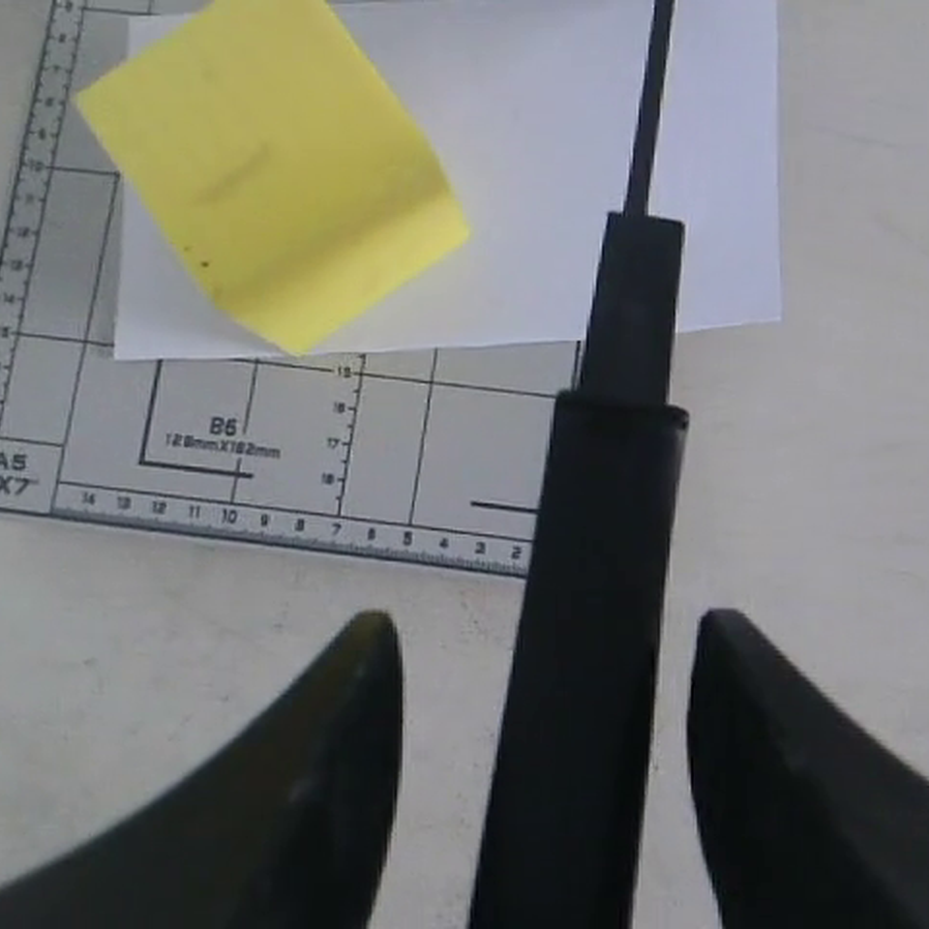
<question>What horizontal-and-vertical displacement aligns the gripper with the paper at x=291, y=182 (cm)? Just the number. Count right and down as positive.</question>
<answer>(-5.6, -4.8)</answer>
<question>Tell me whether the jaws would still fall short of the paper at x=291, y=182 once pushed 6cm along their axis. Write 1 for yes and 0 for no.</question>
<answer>1</answer>
